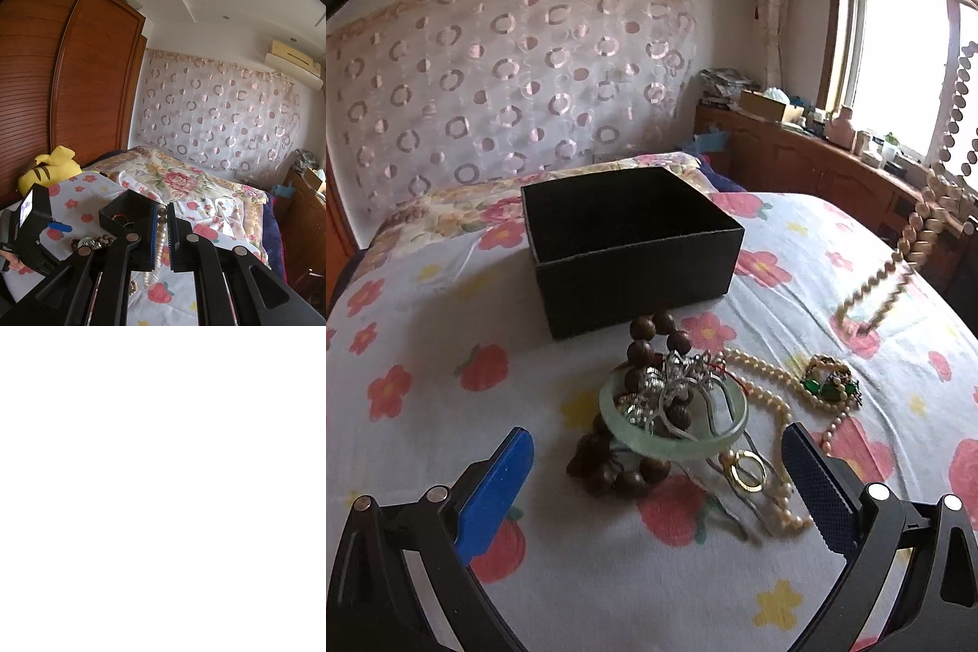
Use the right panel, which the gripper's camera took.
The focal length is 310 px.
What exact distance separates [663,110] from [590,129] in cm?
50.9

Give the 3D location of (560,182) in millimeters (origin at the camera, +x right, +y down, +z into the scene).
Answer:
(-75, -119, 226)

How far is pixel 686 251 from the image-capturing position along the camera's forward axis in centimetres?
17.4

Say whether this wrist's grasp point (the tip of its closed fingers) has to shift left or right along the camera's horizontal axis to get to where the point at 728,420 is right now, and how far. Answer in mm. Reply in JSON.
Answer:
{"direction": "right", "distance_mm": 38}

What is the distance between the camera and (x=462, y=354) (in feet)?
0.565

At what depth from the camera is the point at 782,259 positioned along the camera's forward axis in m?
0.263

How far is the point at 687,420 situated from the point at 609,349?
0.070 meters

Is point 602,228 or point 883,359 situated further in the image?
point 602,228

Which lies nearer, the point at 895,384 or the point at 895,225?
the point at 895,384

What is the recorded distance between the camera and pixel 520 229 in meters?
0.277

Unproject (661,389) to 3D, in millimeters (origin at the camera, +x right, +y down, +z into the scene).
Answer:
(4, 28, 136)

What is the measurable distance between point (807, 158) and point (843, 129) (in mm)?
315

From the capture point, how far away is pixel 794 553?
10.2cm

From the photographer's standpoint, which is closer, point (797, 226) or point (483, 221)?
point (797, 226)

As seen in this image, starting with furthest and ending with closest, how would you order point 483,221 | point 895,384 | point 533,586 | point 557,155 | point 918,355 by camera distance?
point 557,155
point 483,221
point 918,355
point 895,384
point 533,586

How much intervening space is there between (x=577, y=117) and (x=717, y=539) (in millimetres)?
2084

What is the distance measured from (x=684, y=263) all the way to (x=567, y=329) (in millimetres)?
80

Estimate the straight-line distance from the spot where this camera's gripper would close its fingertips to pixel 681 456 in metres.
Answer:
0.020

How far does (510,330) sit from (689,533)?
16.0 centimetres

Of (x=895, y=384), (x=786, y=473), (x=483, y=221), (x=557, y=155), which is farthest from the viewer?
(x=557, y=155)

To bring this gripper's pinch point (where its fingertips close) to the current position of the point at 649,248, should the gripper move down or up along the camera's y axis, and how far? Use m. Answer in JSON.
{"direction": "up", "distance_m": 0.083}

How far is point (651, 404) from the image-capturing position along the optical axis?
0.131 meters

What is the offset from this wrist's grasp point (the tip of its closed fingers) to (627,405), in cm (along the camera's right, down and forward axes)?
(-1.3, -0.7, 0.1)

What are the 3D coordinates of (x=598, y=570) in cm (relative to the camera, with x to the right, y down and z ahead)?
(-2.3, 10.2, 9.8)

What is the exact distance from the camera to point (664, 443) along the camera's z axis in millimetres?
116

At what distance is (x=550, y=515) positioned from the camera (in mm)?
114

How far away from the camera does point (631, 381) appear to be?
0.468 ft
